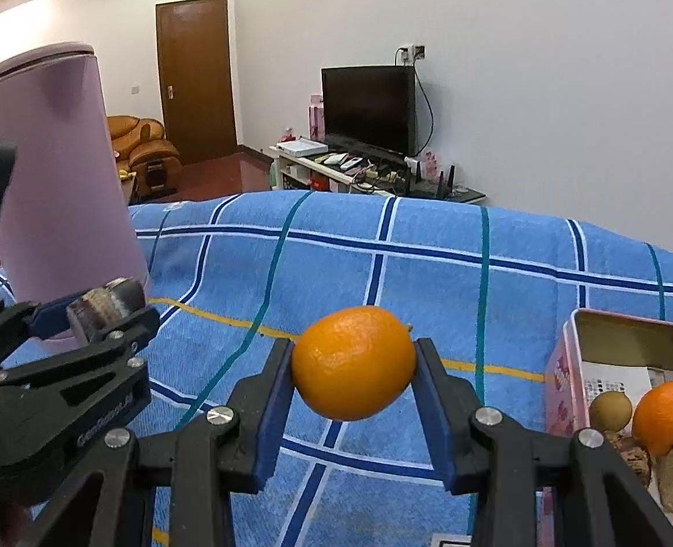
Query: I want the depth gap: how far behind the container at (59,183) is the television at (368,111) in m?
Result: Around 1.553 meters, I think.
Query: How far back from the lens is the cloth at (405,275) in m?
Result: Roughly 0.252 meters.
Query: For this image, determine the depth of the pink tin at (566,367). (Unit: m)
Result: It's 0.160 meters away.
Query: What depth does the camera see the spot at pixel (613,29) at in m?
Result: That's 0.688 meters.
